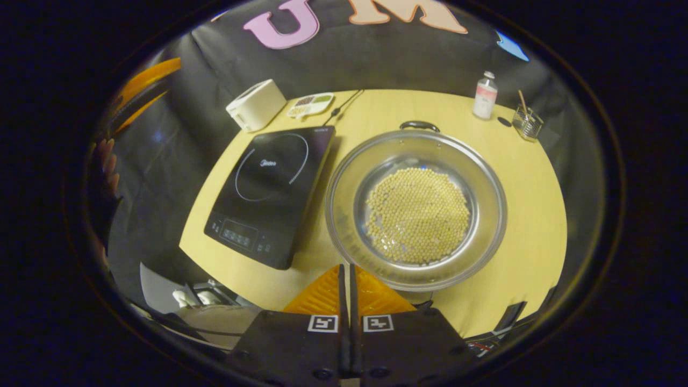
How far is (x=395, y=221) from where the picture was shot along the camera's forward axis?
0.907 feet

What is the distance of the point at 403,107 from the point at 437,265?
0.49m

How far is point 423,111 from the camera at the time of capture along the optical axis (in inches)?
16.32

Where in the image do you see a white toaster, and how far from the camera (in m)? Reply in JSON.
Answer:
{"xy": [255, 105], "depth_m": 0.459}

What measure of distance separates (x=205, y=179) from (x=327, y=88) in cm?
70.4

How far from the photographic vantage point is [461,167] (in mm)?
252

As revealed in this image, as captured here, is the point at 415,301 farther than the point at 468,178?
No

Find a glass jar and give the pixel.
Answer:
(528,122)

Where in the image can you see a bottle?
(485, 95)

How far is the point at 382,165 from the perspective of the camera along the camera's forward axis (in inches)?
12.03

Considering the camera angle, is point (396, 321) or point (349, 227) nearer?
point (396, 321)

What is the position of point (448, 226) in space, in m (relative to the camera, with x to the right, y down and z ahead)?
(0.170, 0.054, 0.244)

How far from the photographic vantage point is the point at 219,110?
0.50 metres

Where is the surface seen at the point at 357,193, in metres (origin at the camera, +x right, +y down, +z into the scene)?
(0.022, -0.008, 0.293)

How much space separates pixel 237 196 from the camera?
31.5 centimetres

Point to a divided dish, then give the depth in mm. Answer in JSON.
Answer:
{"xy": [310, 104], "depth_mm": 529}

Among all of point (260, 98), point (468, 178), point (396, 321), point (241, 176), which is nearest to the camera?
point (396, 321)

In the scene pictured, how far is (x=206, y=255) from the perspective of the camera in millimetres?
332

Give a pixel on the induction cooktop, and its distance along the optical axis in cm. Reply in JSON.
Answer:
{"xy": [271, 191], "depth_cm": 30.6}

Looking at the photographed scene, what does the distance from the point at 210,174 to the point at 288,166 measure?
42.0cm

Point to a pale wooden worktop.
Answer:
[516, 205]

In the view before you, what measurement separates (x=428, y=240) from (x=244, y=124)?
2.170 feet

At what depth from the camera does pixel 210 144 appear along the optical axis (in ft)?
1.95
